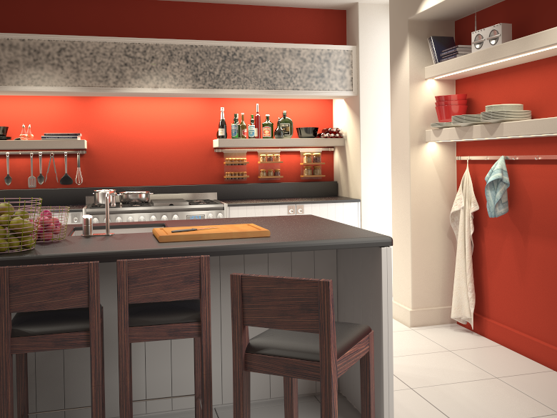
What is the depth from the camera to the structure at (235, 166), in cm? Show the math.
Edges: (235, 149), (235, 180)
Real span parallel to the image plane ≈ 33.1 cm
Span in the image = 180 − 149 = 31 px
Focal length ≈ 630 px
Distance from the camera = focal length × real span / span in the image = 630 × 33.1 / 31 = 672.7 cm
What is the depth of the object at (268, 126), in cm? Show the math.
Edges: (267, 114), (267, 138)
Real span parallel to the image plane ≈ 25.9 cm
Span in the image = 138 − 114 = 24 px
Distance from the camera = focal length × real span / span in the image = 630 × 25.9 / 24 = 679.9 cm
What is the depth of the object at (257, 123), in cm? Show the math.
Edges: (256, 103), (259, 138)
Real span parallel to the image plane ≈ 36.8 cm
Span in the image = √((259 − 256)² + (138 − 103)²) = 35 px
Distance from the camera = focal length × real span / span in the image = 630 × 36.8 / 35 = 662.4 cm
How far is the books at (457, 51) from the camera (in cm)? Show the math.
Edges: (440, 53), (471, 48)
Real span parallel to the image plane ≈ 24.4 cm
Span in the image = √((471 − 440)² + (53 − 48)²) = 31 px
Distance from the camera = focal length × real span / span in the image = 630 × 24.4 / 31 = 495.9 cm
